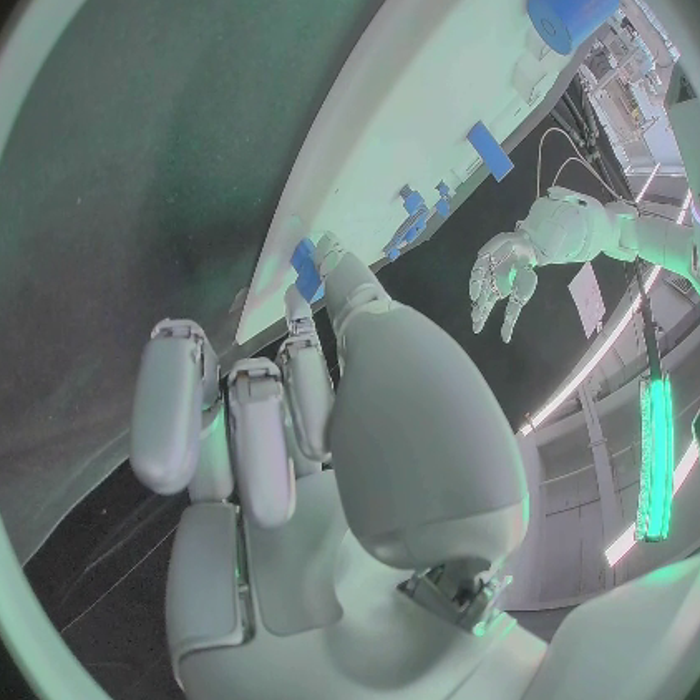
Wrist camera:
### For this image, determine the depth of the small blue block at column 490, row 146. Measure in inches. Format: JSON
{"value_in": 4.3}

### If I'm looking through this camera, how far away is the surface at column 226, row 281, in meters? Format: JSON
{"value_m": 0.107}

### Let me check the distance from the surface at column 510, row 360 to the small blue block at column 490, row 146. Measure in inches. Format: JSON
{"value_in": 45.6}

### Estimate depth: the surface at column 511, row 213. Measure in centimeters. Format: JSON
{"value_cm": 65.2}

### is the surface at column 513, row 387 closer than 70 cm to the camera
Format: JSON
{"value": false}

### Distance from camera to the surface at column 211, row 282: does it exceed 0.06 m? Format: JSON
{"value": true}

